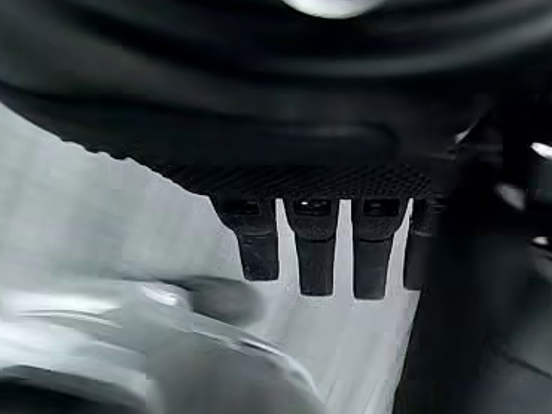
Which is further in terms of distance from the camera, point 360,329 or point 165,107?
point 360,329

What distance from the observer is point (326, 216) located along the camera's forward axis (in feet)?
0.468

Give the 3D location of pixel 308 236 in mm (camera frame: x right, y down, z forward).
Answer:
(11, 10, 158)

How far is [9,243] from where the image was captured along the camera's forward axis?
55.4cm

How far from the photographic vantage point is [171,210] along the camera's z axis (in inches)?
22.88

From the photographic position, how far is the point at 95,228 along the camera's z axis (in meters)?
0.567

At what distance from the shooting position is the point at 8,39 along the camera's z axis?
57 millimetres

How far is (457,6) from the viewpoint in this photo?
1.80 inches

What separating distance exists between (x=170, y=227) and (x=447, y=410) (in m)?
0.544

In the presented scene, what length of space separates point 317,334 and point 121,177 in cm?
30.8

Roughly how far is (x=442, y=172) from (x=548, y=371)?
3.1 centimetres

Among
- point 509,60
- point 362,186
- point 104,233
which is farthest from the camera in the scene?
point 104,233

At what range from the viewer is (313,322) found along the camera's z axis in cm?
59.9

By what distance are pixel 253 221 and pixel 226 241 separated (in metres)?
0.457

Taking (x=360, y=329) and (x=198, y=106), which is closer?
(x=198, y=106)

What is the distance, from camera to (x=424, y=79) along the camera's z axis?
2.02 inches

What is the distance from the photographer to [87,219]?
1.858ft

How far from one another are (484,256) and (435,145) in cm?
1.6

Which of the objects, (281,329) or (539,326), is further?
(281,329)

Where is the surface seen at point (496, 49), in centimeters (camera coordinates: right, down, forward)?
(2.3, -1.6, 4.6)

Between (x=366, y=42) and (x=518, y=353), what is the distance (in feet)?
0.131

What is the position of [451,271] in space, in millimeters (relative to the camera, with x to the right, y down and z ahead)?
(23, 8, 57)

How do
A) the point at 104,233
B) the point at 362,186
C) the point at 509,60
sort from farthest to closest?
the point at 104,233 → the point at 362,186 → the point at 509,60
